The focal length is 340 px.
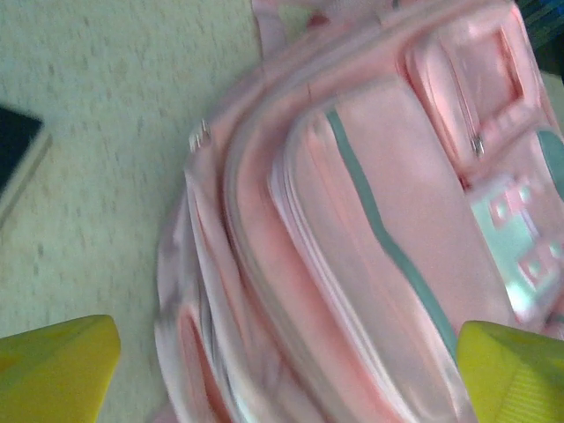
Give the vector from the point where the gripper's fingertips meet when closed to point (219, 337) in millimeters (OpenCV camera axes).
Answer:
(-30, 23, 63)

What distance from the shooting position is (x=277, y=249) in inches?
6.90

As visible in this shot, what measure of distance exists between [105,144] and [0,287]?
0.335ft

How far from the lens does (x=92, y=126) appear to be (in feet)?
0.736

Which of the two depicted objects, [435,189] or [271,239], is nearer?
[271,239]

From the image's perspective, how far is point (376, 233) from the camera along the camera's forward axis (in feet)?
0.678

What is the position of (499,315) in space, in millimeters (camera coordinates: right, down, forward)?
(164, 78, 256)

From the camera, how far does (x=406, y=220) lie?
223 mm

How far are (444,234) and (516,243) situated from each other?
99 mm

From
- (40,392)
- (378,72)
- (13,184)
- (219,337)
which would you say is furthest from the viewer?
(378,72)

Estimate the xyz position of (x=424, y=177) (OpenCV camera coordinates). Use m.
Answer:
(0.099, -0.023, 0.238)

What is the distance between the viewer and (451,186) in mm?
253

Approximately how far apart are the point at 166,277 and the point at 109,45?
6.71 inches

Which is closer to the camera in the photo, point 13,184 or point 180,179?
point 13,184

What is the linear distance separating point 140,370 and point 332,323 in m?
0.122

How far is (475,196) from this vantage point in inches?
10.80

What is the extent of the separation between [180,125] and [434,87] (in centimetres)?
19.0

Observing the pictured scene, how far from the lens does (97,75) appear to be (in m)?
0.232

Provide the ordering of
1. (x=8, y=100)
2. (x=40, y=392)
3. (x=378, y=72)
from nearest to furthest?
(x=40, y=392) → (x=8, y=100) → (x=378, y=72)

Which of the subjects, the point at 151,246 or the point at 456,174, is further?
the point at 456,174

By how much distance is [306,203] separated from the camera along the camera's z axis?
18.9 cm

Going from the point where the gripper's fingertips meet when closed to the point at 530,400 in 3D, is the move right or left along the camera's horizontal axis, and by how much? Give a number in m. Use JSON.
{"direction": "right", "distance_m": 0.048}

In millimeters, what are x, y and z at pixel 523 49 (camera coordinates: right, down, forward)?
(225, -150, 316)

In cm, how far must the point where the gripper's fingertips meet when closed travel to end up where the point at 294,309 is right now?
8.0

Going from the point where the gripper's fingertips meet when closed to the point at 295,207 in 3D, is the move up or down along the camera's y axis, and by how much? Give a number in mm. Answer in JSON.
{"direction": "up", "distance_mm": 36}

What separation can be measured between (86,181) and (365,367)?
20.0cm

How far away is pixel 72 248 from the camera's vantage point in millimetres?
205
